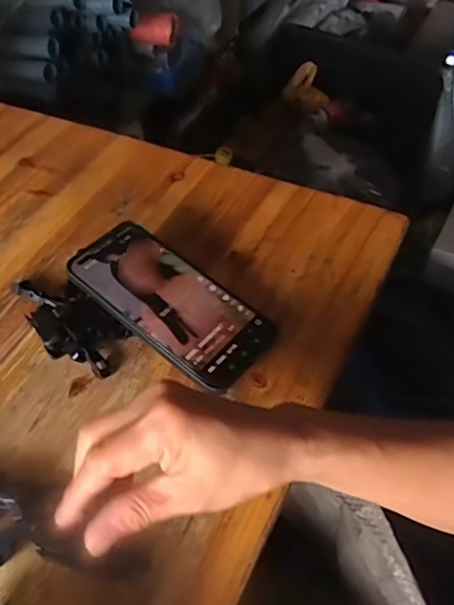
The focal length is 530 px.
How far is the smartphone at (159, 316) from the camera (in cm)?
41.8
